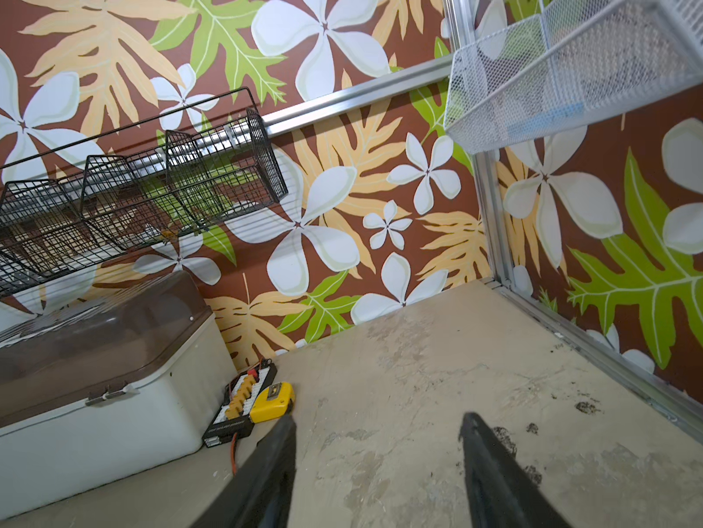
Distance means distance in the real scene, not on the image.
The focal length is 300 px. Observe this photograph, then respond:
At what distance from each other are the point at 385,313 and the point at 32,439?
0.547 meters

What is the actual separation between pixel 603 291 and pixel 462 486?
30.8cm

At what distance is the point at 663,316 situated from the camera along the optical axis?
0.298 metres

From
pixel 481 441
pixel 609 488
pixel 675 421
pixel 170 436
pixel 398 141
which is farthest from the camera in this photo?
pixel 398 141

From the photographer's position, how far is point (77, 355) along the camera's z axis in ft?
1.285

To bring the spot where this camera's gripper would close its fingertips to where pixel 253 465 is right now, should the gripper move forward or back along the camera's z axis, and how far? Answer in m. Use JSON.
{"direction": "back", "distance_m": 0.020}

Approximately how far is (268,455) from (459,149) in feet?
1.977

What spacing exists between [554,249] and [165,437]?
62.8cm

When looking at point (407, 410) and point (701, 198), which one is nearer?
point (701, 198)

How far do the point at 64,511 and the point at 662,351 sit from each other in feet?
2.604

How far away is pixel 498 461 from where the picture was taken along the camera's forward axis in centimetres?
6.9

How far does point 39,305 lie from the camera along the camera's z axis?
2.000 ft

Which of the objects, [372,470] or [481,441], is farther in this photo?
[372,470]

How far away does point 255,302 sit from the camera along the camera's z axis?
0.630 metres

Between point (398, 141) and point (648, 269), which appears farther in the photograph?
point (398, 141)

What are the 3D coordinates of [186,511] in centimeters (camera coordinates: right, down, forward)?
(-18.9, 26.9, 36.4)

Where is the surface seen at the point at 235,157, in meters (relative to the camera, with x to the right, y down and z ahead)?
(-0.202, -0.175, 0.541)

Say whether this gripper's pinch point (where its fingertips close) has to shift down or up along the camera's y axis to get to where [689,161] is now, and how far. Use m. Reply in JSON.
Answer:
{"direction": "up", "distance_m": 0.133}

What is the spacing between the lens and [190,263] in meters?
0.602

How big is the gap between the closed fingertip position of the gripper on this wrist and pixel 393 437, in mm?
289

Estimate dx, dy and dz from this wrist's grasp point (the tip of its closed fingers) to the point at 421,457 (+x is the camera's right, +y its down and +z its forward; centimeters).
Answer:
(6.8, 14.2, 21.5)

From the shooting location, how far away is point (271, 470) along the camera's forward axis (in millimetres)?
75

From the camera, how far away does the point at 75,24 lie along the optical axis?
1.583ft

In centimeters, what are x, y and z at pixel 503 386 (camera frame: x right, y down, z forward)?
(18.6, 14.0, 34.8)

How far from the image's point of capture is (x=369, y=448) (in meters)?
0.344

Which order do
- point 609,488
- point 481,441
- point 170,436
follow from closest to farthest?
point 481,441 → point 609,488 → point 170,436

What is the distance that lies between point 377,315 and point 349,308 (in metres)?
0.064
